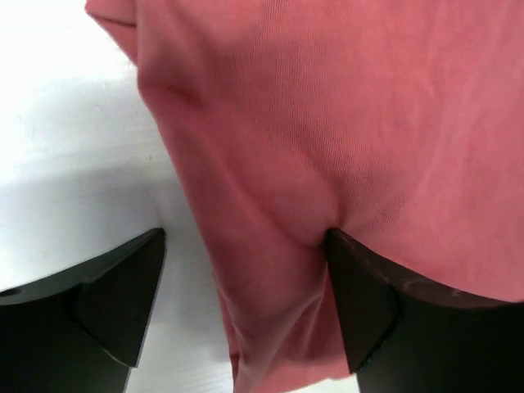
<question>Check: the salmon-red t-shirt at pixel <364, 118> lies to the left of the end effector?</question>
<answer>Nope</answer>
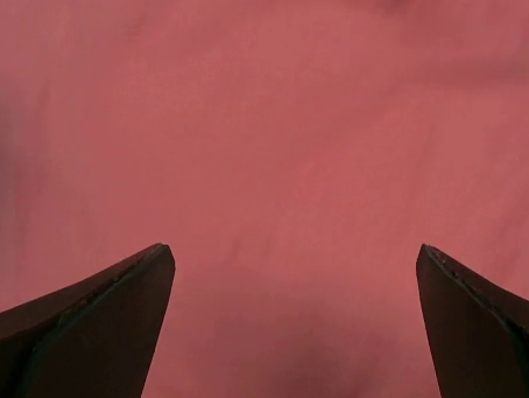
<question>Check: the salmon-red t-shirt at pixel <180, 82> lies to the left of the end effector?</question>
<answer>Yep</answer>
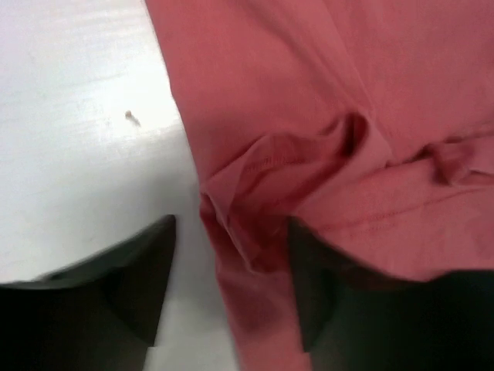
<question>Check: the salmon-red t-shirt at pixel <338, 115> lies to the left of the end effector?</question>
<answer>Nope</answer>
